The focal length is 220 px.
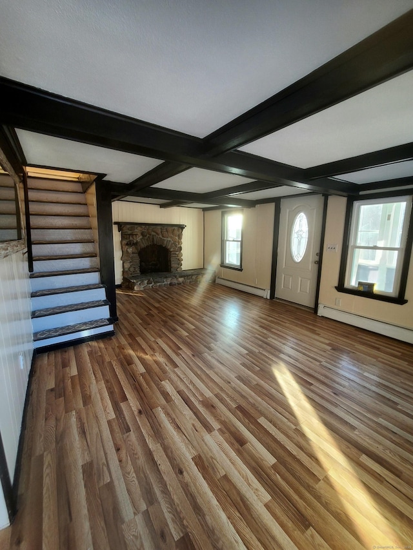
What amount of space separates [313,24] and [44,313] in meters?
3.53

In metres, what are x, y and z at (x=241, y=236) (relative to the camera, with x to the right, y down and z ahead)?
(0.90, -0.98, 5.78)

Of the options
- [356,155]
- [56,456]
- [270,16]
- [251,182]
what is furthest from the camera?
[251,182]

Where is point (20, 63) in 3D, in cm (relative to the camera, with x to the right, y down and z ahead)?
(-83, -94, 100)

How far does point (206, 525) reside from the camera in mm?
1168

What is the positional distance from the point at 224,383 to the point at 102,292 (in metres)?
2.30

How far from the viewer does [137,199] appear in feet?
17.9

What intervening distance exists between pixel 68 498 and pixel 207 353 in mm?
1770

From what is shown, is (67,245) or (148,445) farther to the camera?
(67,245)

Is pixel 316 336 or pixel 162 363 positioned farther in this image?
pixel 316 336

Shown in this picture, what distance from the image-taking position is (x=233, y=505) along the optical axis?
49.6 inches

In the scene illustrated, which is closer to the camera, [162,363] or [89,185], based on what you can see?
[162,363]

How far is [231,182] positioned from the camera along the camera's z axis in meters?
3.25

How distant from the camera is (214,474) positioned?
4.65 ft

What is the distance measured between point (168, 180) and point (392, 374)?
3611 mm

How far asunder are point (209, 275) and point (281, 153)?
15.9 ft

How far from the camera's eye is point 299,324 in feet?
12.4

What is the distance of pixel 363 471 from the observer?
148 centimetres

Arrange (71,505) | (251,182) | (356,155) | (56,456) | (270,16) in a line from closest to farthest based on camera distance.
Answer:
(270,16)
(71,505)
(56,456)
(356,155)
(251,182)

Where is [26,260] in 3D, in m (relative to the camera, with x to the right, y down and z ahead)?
(-2.32, -0.18, 2.90)

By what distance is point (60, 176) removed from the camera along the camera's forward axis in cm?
414

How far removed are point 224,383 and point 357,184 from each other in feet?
11.4

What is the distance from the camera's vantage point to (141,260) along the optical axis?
20.9 ft
